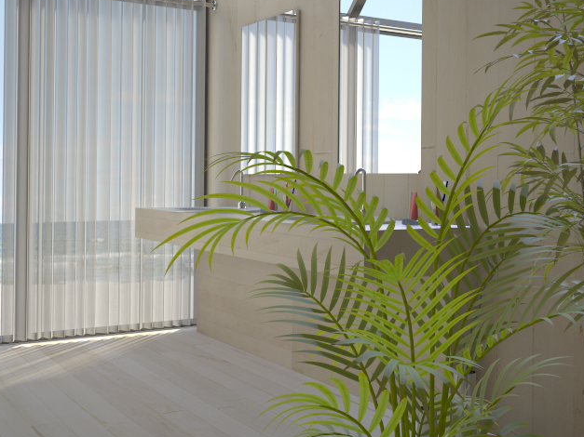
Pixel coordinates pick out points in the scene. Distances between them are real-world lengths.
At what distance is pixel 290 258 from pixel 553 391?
3.73 feet

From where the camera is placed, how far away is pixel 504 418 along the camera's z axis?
3039mm

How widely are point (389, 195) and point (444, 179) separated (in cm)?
38

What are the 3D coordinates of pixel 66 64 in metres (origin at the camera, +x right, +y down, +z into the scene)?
(-1.29, -0.89, 4.79)

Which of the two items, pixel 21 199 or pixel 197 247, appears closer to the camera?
pixel 197 247

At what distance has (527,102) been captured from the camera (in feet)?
6.06

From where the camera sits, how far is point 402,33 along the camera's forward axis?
11.6 ft

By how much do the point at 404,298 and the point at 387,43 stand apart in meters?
2.42

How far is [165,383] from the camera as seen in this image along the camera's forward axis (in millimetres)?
3911

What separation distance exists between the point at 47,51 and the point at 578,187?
327 centimetres

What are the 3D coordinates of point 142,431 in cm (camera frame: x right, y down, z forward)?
(-56, 80, 318)

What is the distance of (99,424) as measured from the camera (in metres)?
3.28

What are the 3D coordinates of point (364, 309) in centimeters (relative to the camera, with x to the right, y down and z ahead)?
(32, 39, 359)

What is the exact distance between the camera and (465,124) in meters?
3.19

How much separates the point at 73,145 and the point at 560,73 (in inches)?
140

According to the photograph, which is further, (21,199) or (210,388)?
(21,199)

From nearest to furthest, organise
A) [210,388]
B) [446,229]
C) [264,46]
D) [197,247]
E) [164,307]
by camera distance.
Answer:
[446,229] < [210,388] < [197,247] < [264,46] < [164,307]

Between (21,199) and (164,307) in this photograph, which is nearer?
(21,199)

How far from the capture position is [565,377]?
9.10 feet

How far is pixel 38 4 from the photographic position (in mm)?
4711

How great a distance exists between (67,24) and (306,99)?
1544mm

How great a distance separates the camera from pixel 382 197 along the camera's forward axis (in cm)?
369

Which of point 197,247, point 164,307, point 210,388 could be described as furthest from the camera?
point 164,307
